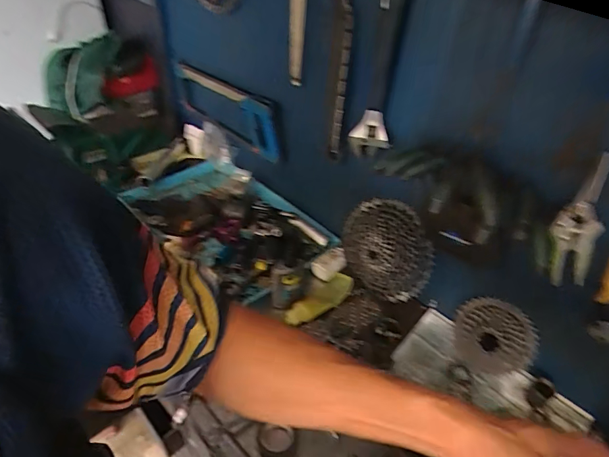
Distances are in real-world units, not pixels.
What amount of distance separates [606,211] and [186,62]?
3.060 feet

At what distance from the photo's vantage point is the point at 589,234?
18.67 inches

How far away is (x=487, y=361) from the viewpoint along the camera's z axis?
24.96 inches

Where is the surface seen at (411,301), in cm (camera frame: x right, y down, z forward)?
(20.6, 13.9, 74.8)

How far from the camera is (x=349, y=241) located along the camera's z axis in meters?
0.81

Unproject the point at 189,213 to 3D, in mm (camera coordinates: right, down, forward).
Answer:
(-264, -36, 945)

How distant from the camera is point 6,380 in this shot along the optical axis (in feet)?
0.58

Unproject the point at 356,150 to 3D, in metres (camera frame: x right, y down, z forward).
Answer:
(0.097, -0.144, 0.728)

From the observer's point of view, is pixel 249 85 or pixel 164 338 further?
pixel 249 85

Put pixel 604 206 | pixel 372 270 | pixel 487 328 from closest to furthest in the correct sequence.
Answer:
pixel 604 206
pixel 487 328
pixel 372 270

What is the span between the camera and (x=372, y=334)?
73.1 centimetres

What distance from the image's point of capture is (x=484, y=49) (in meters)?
0.53

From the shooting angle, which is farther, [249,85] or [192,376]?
[249,85]

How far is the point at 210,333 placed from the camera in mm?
332

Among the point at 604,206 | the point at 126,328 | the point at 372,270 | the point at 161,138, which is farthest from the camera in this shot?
the point at 161,138

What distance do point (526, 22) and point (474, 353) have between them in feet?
1.61

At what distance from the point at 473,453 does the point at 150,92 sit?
45.14 inches

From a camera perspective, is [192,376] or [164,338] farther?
[192,376]

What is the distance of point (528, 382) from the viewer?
63.2 centimetres

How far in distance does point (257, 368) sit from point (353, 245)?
1.557ft

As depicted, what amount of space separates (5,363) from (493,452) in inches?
12.14

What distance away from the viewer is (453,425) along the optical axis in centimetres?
30.4

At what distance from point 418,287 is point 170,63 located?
2.661ft
